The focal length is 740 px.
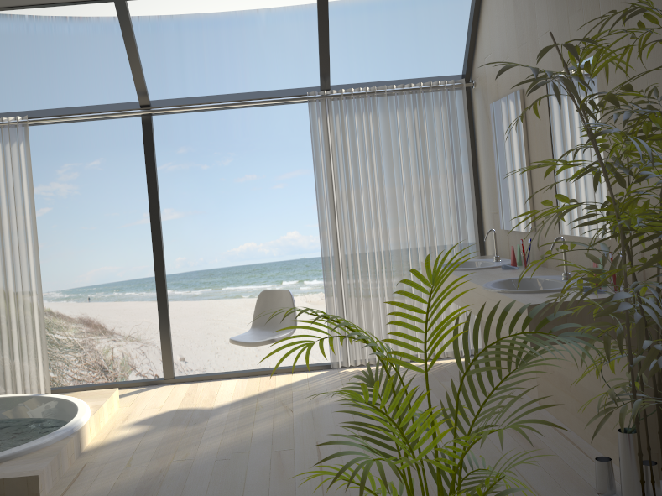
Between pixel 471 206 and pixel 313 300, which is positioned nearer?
pixel 471 206

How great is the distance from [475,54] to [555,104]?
1.58m

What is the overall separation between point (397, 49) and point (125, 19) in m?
11.2

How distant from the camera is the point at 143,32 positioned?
15295mm

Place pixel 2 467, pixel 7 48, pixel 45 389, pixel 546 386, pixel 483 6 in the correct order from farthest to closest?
pixel 7 48 → pixel 45 389 → pixel 483 6 → pixel 546 386 → pixel 2 467

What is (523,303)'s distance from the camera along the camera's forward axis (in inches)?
125

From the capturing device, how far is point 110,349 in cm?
1531

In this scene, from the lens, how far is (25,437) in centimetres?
446

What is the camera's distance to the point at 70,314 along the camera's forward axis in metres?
15.0

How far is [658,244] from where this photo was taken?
5.77 ft

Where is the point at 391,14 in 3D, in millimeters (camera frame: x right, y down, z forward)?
(1275, -4912, 15437)

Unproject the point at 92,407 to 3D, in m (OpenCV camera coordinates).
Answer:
(-1.48, 0.99, 4.63)

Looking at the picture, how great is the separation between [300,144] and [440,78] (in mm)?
10265

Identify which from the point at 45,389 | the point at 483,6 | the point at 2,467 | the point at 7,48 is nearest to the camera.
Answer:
the point at 2,467

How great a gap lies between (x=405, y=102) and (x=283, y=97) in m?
0.93

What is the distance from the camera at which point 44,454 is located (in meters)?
3.76

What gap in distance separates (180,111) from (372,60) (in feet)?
34.9

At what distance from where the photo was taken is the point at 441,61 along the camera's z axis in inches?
604

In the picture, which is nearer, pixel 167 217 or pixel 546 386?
pixel 546 386

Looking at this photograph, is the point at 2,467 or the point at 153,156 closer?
the point at 2,467

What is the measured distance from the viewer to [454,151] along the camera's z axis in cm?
562

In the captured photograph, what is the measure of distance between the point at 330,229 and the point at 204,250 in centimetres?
1052

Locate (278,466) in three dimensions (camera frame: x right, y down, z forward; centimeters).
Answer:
(-26, 107, 371)
